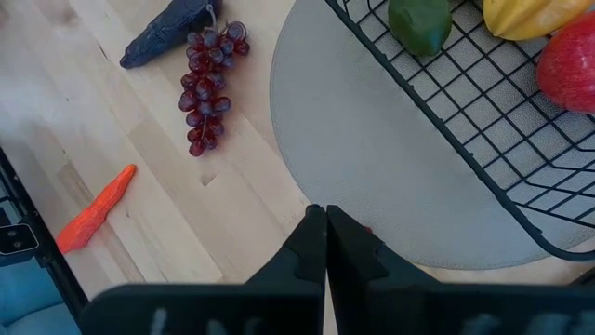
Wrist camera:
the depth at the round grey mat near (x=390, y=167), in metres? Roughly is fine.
Looks like 0.31 metres.

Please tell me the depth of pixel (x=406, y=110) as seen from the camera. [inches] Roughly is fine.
12 inches.

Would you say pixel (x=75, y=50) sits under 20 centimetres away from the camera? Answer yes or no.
no

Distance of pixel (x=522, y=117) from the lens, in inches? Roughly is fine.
Roughly 11 inches from the viewpoint.

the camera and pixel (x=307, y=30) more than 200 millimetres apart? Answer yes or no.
yes

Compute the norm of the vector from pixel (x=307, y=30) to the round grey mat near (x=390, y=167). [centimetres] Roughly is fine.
It comes to 18 centimetres.

